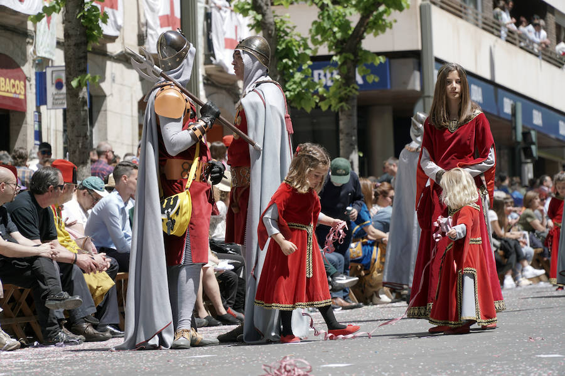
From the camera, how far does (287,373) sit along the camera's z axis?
17.1 ft

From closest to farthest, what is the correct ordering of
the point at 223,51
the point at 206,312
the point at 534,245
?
the point at 206,312 → the point at 534,245 → the point at 223,51

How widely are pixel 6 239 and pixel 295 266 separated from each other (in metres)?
2.54

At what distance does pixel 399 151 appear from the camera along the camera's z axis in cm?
3441

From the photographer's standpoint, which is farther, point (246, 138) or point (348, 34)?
point (348, 34)

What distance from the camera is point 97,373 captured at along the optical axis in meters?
6.16

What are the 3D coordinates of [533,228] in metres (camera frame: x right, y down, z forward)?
(4.44, 0.72, 19.19)

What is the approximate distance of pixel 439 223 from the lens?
8.10 m

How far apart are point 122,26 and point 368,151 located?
36.8 feet

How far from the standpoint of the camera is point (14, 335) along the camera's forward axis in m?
9.29

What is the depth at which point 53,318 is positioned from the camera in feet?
29.5

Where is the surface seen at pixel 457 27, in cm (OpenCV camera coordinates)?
(506, -462, 3127)

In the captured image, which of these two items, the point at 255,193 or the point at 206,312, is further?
the point at 206,312

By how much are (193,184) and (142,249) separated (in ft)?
1.94

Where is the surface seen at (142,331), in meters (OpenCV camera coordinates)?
(-0.99, 1.01, 7.66)

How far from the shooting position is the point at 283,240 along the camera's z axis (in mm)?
7832

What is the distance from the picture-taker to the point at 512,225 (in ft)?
62.8

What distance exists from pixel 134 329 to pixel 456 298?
7.74 feet

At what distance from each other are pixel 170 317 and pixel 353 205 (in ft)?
19.2

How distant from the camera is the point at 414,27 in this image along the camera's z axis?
28.8 m

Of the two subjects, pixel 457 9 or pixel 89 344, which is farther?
pixel 457 9

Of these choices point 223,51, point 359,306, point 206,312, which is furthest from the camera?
point 223,51

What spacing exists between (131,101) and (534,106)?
19395mm
